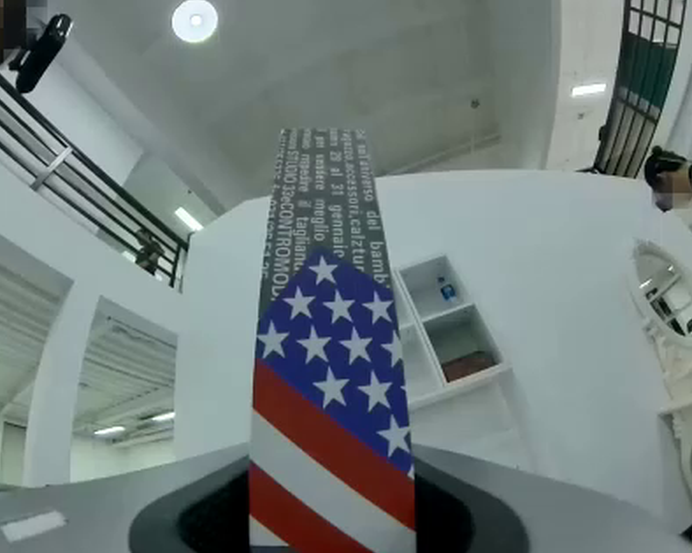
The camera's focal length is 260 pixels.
**Question:** does the camera sit more than 10cm from the point seen at [332, 416]
**Answer:** no

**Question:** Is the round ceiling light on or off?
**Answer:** On

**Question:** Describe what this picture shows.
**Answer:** A tall object printed with white lettering on grey and a stars-and-stripes design stands in front of the camera, in a white room with wall shelves, dark railings and ceiling lights.

**Question:** From the camera, how far is the spot at [341, 517], in cm? Leave out the unit.
**Answer:** 5.6

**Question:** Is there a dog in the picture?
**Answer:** No

